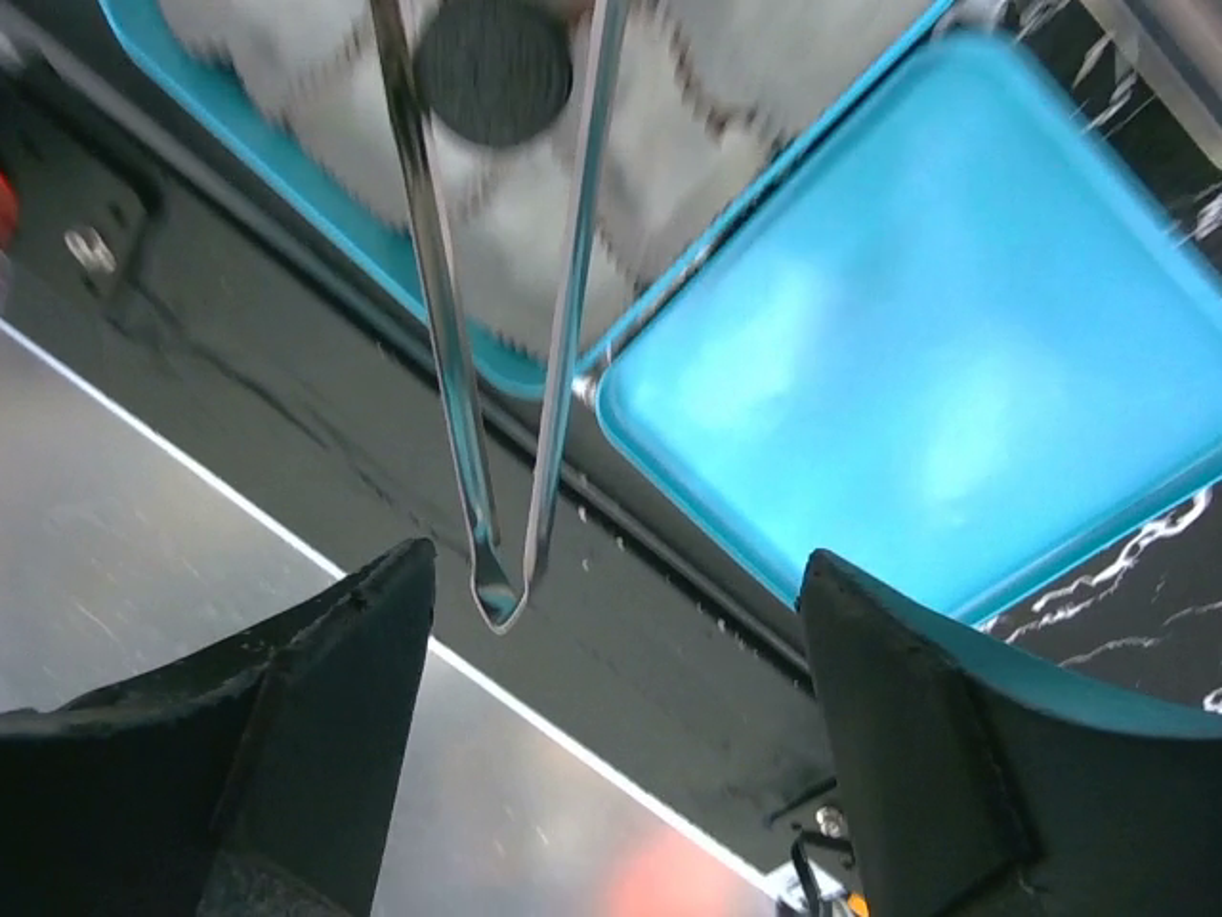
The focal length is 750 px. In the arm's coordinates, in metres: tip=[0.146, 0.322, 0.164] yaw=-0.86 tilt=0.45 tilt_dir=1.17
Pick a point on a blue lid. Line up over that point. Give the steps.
Blue lid: pixel (917, 344)
Where the gripper would land: (700, 333)
Error right in the image ≈ 0.079 m
Error up in the image ≈ 0.000 m
Image right, in the arm's axes = (cos(yaw), sin(yaw)) = (cos(-0.86), sin(-0.86)) = (0.652, -0.758)
Image up, in the arm's axes = (-sin(yaw), cos(yaw)) = (0.758, 0.652)
Move = error right × image right + error up × image up = 0.079 × (0.652, -0.758) + 0.000 × (0.758, 0.652) = (0.052, -0.060) m
Goal = tip + move = (0.146, 0.322) + (0.052, -0.060) = (0.198, 0.262) m
Length of the move = √(0.052² + (-0.060)²) = 0.079 m
Lined up already (within 0.02 m)? 0.079 ≥ 0.02, so no
